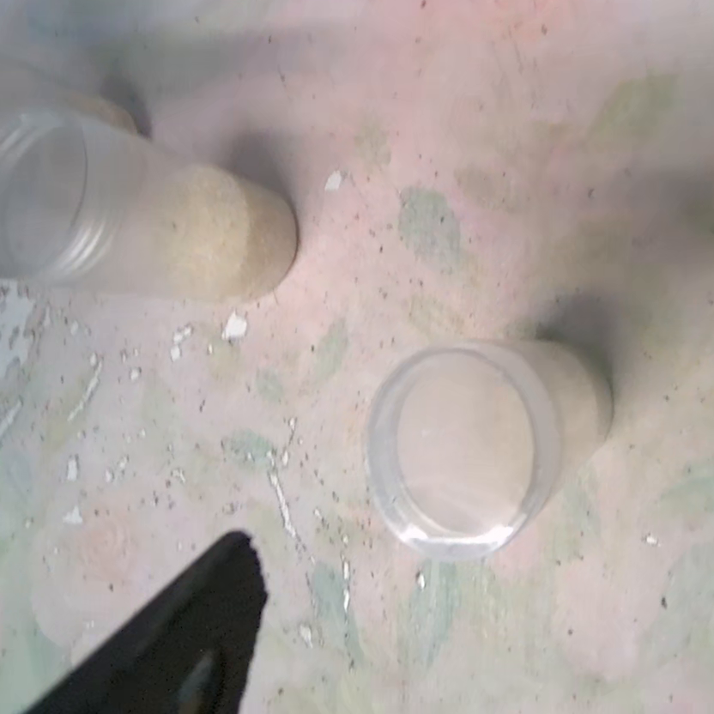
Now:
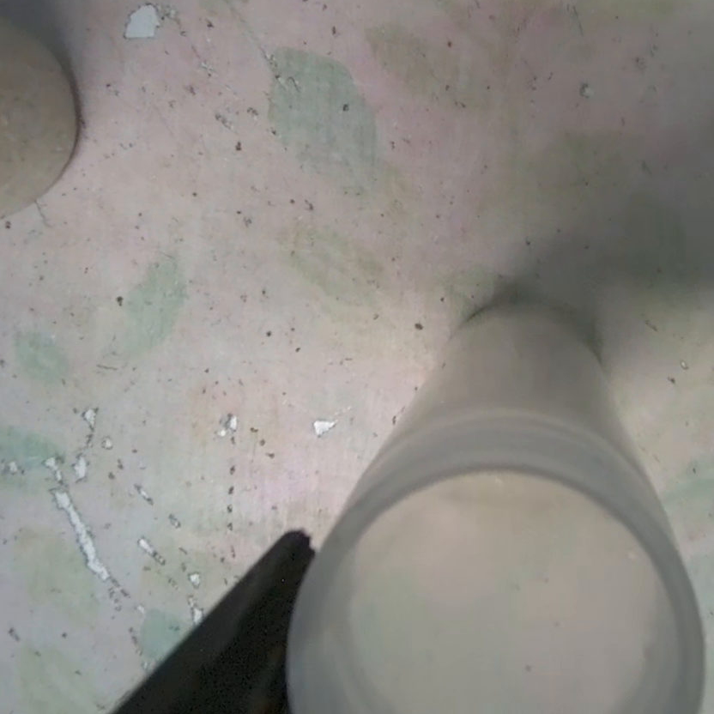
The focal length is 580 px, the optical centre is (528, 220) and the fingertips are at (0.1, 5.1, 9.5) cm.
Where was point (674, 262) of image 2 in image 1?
[661, 308]
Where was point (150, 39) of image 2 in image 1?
[336, 190]
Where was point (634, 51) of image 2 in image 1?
[623, 164]
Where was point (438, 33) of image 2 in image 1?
[496, 168]
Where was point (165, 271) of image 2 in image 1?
[338, 329]
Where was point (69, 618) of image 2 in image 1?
[271, 563]
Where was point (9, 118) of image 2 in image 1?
[264, 239]
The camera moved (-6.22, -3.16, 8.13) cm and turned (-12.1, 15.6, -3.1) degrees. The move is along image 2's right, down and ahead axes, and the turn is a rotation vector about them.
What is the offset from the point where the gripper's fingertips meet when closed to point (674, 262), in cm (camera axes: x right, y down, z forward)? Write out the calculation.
Same point in image 1: (661, 308)
Lens distortion: small
Without the rotation = (661, 308) rotated by (12.1, -15.6, 3.1) degrees = (498, 186)
Parallax in x = 498 − 674 = -176 px
Pixels from centre = 498 − 528 = -30 px
Depth = (focal length × move right − pixels from centre × move ahead) / parallax = (580 × (-6.22) − (-30) × 8.13) / (-176) = (-3607.6 − (-243.9)) / (-176) = -3363.7 / (-176) = 19.1 cm
Right of the camera = (x − centre x) × depth / focal length = (674 − 528) × 19.1 / 580 = 4.8 cm
Down from the camera = (y − centre y) × depth / focal length = (262 − 220) × 19.1 / 580 = 1.4 cm
Offset = (right, down, depth) − fingertips = (4.8, 1.4, 19.1) − (0.1, 5.1, 9.5) = (4.7, -3.7, 9.6) cm
Is that point where the fingertips would close? no
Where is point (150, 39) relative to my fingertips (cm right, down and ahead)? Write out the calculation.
Same point in image 1: (336, 190)
Lens distortion: small
Without the rotation = (336, 190) rotated by (12.1, -15.6, 3.1) degrees = (131, 32)
Parallax in x = 131 − 150 = -19 px
Pixels from centre = 131 − 528 = -397 px
Depth = (focal length × move right − pixels from centre × move ahead) / parallax = (580 × (-6.22) − (-397) × 8.13) / (-19) = (-3607.6 − (-3227.61)) / (-19) = -379.99 / (-19) = 20.0 cm
Right of the camera ≈ -13.1 cm
Down from the camera ≈ -5.9 cm
Offset = (right, down, depth) − fingertips = (-13.1, -5.9, 20.0) − (0.1, 5.1, 9.5) = (-13.2, -11.0, 10.5) cm
Is that point where the fingertips would close? no
